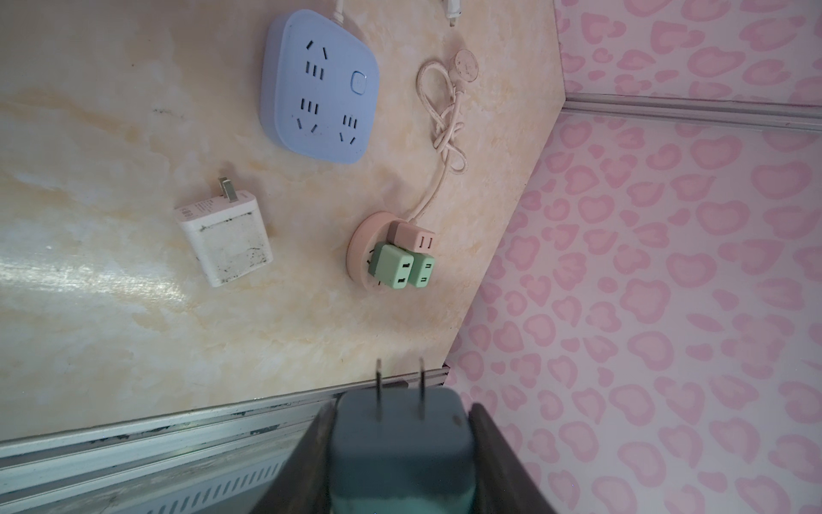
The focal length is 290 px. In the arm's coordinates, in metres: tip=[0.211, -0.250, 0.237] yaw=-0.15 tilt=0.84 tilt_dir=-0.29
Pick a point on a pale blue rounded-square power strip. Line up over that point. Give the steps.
Pale blue rounded-square power strip: at (317, 81)
Where the gripper would land: (199, 227)
Offset right in the picture ~ 0.112 m
Offset up in the picture ~ 0.081 m
Picture right, in the arm's axes = (cos(yaw), sin(yaw)) = (cos(-0.15), sin(-0.15)) = (0.989, -0.149)
Picture up, in the arm's axes = (-sin(yaw), cos(yaw)) = (0.149, 0.989)
Move = offset right * picture right + offset up * picture up = 0.112 * (0.989, -0.149) + 0.081 * (0.149, 0.989) = (0.123, 0.063) m
Target = tip + move = (0.211, -0.250) + (0.123, 0.063) = (0.334, -0.187) m
Distance to move = sqrt(0.123**2 + 0.063**2) = 0.138 m
Lined up before the move (within 0.02 m)? 0.138 >= 0.02, so no
